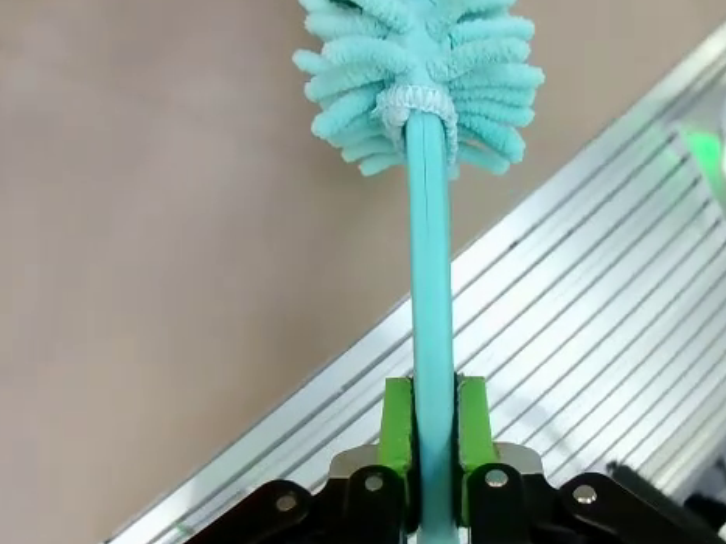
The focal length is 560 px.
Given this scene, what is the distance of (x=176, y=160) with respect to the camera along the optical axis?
1.108 ft

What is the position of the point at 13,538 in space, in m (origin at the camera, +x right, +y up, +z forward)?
(-0.287, -0.215, 0.358)

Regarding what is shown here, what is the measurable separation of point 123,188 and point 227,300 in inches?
3.88

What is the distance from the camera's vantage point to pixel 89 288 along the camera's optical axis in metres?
0.341

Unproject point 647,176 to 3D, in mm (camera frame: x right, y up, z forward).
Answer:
(304, 102, 546)

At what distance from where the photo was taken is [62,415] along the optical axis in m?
0.351

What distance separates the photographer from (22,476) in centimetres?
35.2

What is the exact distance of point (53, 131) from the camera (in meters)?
0.321

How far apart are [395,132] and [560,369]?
1.608 ft

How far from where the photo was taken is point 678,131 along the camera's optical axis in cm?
54.4

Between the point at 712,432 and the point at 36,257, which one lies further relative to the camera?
the point at 712,432

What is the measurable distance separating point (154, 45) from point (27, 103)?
0.312 feet

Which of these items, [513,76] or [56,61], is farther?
[56,61]

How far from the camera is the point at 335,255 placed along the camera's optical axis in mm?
364

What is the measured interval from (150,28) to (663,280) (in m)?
0.558

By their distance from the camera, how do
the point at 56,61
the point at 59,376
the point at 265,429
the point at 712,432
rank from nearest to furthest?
the point at 56,61, the point at 59,376, the point at 265,429, the point at 712,432

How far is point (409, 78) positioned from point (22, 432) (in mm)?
377

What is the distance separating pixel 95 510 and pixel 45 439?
0.214ft

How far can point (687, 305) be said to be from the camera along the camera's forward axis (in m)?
0.579

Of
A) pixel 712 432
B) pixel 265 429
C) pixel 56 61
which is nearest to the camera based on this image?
pixel 56 61

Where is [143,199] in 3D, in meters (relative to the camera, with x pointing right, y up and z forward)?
(-0.140, 0.044, 0.338)

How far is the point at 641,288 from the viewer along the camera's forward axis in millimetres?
565
